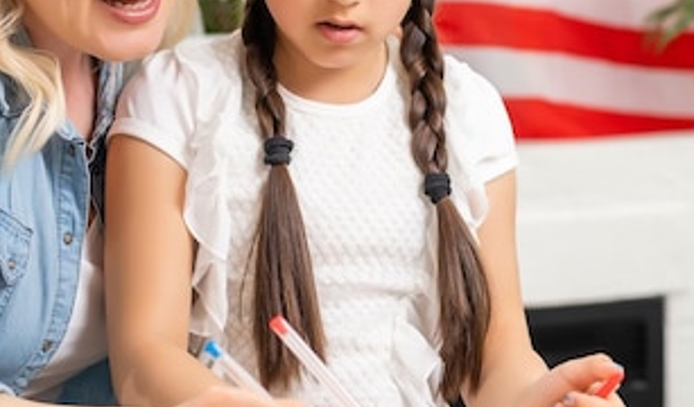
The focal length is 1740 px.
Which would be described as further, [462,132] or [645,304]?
[645,304]

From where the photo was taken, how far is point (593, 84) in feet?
10.9

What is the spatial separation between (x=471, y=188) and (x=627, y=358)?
169 centimetres

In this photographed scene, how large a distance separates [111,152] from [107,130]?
0.08 ft

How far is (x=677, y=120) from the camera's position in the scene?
3377 millimetres

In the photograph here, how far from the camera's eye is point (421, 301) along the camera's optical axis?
4.94 feet

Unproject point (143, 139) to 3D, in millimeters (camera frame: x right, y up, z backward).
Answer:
(-166, 53, -1418)

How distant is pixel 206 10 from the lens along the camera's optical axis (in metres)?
2.82

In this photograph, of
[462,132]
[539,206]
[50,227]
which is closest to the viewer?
[50,227]

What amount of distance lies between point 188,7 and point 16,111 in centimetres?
33

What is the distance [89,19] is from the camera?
1261 millimetres

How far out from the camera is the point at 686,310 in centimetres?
315

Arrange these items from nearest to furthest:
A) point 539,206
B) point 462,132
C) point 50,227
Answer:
point 50,227, point 462,132, point 539,206

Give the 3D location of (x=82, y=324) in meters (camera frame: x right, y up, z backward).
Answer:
(-0.21, -0.10, -1.39)

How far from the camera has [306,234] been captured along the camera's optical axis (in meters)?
1.47

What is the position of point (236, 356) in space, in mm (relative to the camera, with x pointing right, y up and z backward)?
(-94, -129, -1476)

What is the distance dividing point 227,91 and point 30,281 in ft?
0.98

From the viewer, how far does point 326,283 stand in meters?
1.48

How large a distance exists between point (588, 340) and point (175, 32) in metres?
1.71

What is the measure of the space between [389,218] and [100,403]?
291 mm

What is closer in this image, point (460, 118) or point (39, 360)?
point (39, 360)

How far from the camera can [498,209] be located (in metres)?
1.53

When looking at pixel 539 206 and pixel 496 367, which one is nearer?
pixel 496 367
